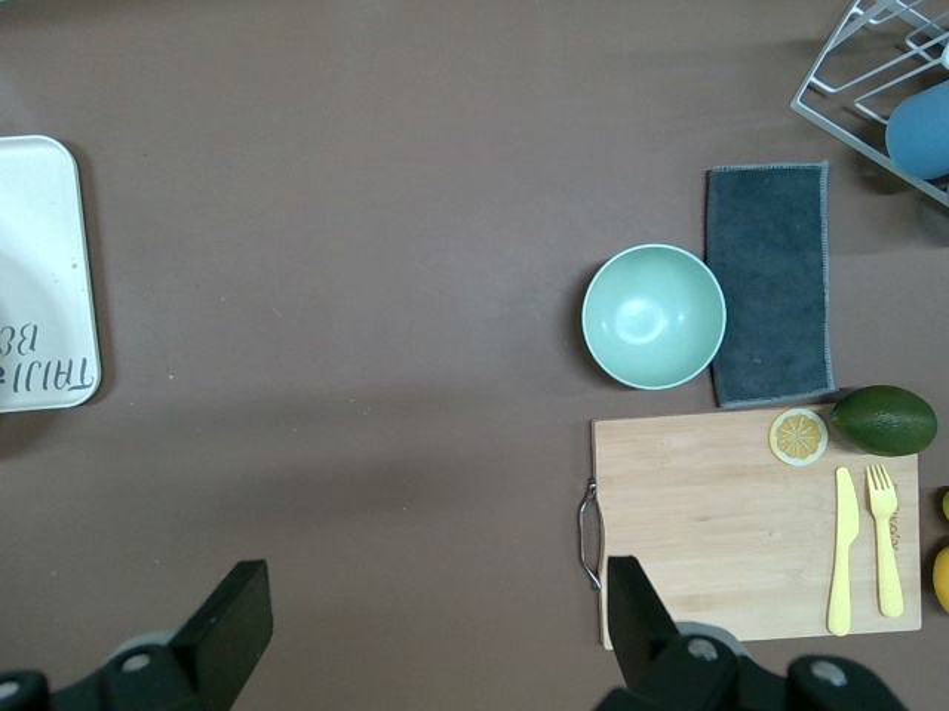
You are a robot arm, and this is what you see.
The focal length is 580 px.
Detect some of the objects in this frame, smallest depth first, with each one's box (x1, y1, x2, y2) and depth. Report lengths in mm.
1. green avocado: [829, 385, 937, 456], 513 mm
2. mint green bowl: [581, 244, 727, 390], 565 mm
3. white dish rack: [792, 0, 949, 206], 566 mm
4. lemon half: [768, 407, 829, 467], 569 mm
5. white tray: [0, 136, 101, 412], 569 mm
6. dark blue cloth: [706, 161, 836, 407], 569 mm
7. yellow fork: [867, 465, 903, 618], 571 mm
8. wooden cutting board: [593, 409, 921, 641], 575 mm
9. yellow knife: [827, 467, 859, 635], 578 mm

